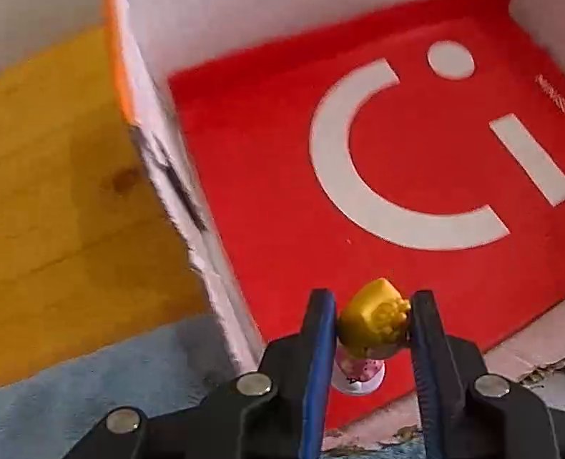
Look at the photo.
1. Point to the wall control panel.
Wall control panel not found
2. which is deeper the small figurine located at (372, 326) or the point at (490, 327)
point at (490, 327)
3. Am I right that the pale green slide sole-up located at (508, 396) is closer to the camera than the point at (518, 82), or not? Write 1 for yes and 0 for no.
Pale green slide sole-up not found
